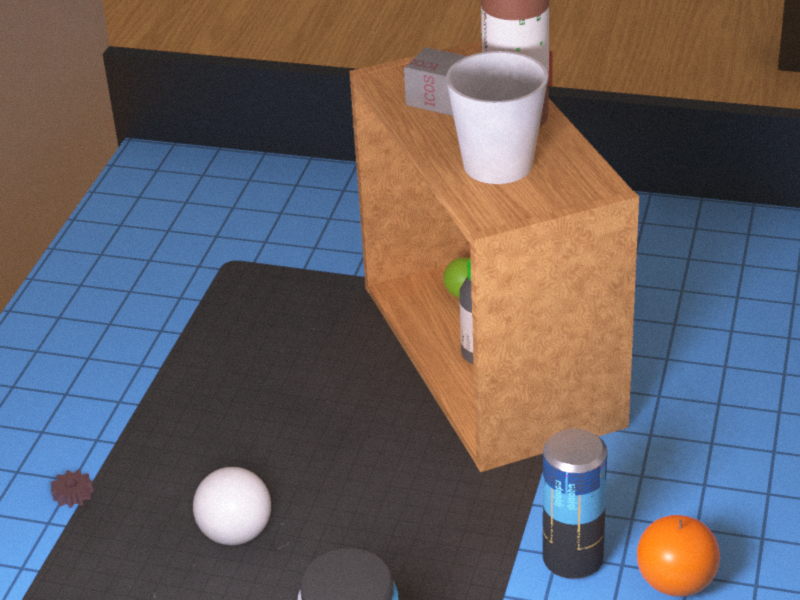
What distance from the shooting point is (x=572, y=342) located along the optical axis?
61.29 inches

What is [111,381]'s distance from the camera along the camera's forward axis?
1.739 meters

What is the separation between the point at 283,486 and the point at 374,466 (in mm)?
87

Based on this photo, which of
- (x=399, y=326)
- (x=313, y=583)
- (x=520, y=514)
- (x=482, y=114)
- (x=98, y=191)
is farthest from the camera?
(x=98, y=191)

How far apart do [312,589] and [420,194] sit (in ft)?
1.857

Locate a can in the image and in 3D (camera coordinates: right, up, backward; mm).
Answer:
[574,503], at (145, -169, -1436)

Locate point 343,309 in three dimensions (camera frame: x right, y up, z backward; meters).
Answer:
(-0.059, -0.010, -1.814)

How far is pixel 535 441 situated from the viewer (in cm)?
161.2

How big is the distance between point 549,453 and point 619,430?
23.3 centimetres

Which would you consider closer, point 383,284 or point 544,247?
point 544,247

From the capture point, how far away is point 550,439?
4.730 feet

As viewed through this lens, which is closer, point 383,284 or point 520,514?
point 520,514

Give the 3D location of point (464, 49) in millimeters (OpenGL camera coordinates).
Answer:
(63, 246, -1704)

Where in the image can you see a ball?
(232, 506)

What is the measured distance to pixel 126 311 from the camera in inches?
72.05

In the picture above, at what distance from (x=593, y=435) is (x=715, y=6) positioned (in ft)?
8.424

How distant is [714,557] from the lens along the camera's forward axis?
1.448m

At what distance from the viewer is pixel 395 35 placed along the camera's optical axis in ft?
12.461

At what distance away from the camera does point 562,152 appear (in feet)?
5.081
